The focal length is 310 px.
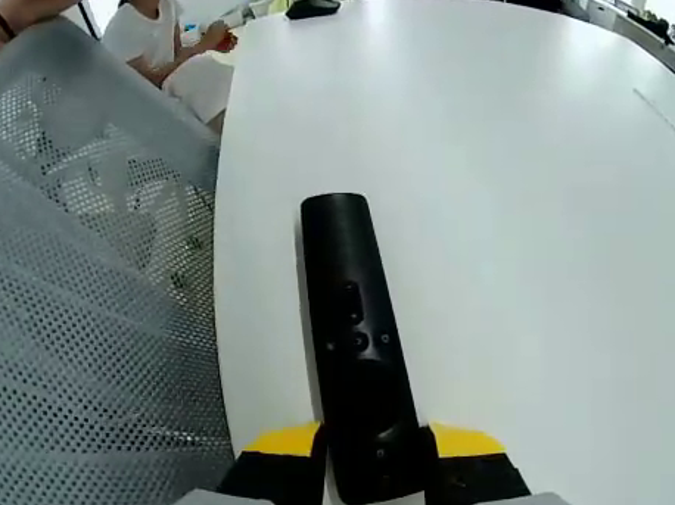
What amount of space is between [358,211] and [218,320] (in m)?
0.09

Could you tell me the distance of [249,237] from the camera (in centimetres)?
18.1

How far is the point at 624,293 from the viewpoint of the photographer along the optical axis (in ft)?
0.40

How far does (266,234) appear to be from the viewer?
179 millimetres

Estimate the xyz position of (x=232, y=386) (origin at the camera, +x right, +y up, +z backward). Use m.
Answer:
(-0.053, -0.064, -0.136)

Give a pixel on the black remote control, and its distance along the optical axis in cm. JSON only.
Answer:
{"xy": [355, 345], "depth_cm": 12.2}

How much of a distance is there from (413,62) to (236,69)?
21.6 centimetres

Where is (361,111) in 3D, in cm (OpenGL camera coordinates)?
(1.7, 11.7, -23.5)

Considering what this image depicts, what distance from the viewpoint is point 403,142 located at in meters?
0.21

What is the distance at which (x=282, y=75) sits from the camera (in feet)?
0.97

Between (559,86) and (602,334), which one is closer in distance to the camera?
(602,334)

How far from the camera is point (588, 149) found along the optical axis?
0.617 ft

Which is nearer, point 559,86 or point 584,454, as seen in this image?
point 584,454

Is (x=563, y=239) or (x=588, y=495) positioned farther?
(x=563, y=239)

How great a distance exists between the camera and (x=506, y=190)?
0.17 meters

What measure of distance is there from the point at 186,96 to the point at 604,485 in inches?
39.84

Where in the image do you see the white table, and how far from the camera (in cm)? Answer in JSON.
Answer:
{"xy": [554, 227], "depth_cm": 15.4}

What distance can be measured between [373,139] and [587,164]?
172 millimetres

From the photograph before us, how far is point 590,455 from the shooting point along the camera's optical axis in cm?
8.5
